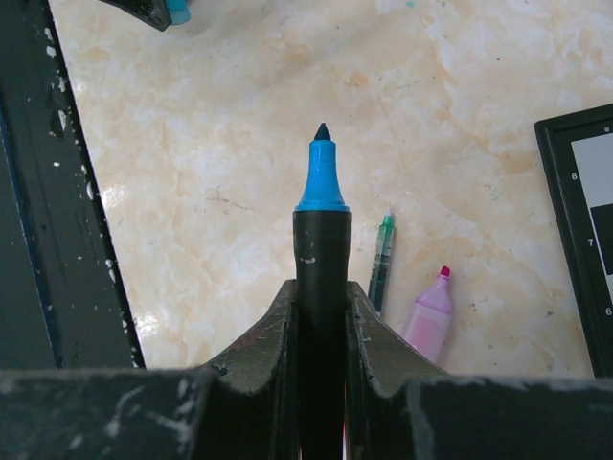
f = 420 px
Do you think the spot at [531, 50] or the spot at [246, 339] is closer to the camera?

spot at [246, 339]

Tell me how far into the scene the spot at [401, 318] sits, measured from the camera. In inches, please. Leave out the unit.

9.7

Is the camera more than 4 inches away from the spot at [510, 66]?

Yes

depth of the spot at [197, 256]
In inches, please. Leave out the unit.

11.5

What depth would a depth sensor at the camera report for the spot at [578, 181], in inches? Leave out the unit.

8.1

